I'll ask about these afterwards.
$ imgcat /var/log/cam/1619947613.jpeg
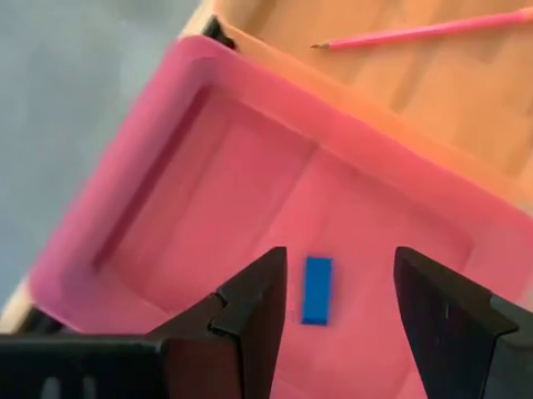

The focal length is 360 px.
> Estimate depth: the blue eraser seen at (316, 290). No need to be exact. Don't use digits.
two hundred fifty-nine millimetres
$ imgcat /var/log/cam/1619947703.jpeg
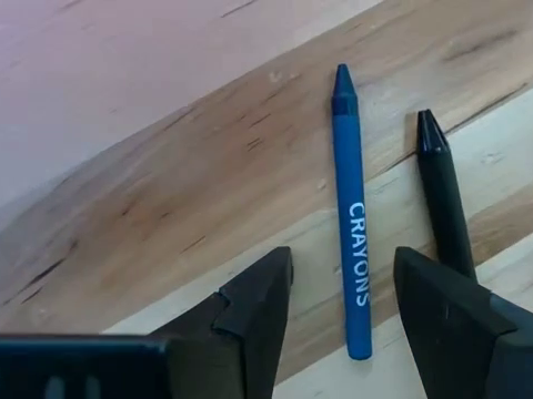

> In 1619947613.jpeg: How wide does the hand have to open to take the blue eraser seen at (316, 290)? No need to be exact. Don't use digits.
twenty millimetres
